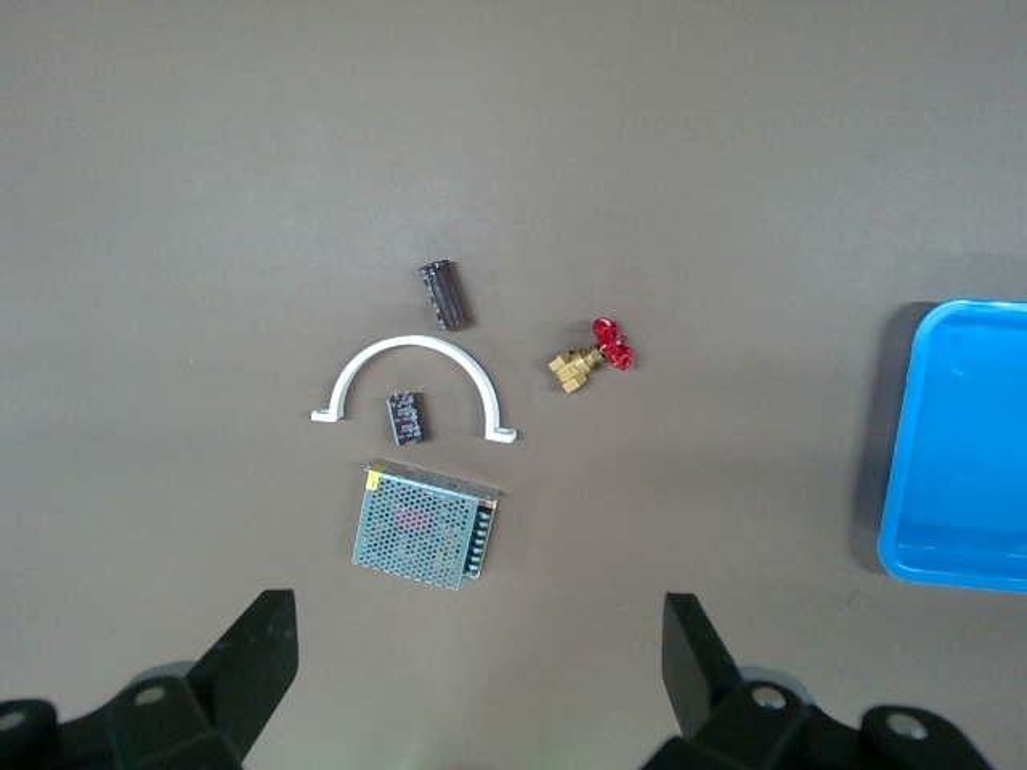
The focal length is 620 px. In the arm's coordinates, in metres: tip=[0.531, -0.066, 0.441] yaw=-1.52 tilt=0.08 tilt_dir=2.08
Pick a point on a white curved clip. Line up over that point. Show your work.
White curved clip: at (501, 433)
Where the gripper would land: (543, 397)
Offset right in the picture: about -0.040 m
Offset up in the picture: about -0.032 m
Picture right, in the arm's axes = (cos(yaw), sin(yaw)) = (cos(-1.52), sin(-1.52)) = (0.051, -0.999)
Picture up, in the arm's axes = (-sin(yaw), cos(yaw)) = (0.999, 0.051)
Move = offset right * picture right + offset up * picture up = -0.040 * (0.051, -0.999) + (-0.032) * (0.999, 0.051) = (-0.034, 0.038) m
Goal = tip + move = (0.531, -0.066) + (-0.034, 0.038) = (0.497, -0.028) m
Length of the move = sqrt((-0.034)^2 + 0.038^2) = 0.051 m
Lined up already (within 0.02 m)? 0.051 >= 0.02, so no
